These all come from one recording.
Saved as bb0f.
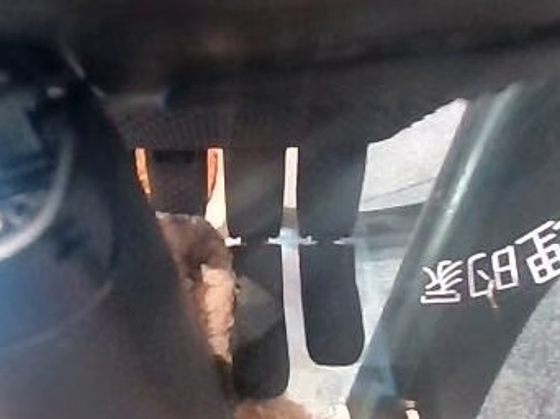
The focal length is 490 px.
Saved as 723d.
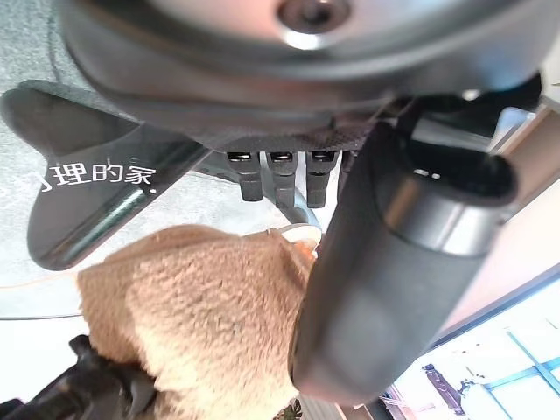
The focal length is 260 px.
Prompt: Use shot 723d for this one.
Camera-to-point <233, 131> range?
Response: 7.3 cm

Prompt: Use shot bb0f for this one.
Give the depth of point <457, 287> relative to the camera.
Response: 27.7 cm

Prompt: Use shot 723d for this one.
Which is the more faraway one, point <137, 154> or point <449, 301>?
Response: point <137, 154>

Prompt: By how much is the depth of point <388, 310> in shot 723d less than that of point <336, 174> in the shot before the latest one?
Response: 4.8 cm

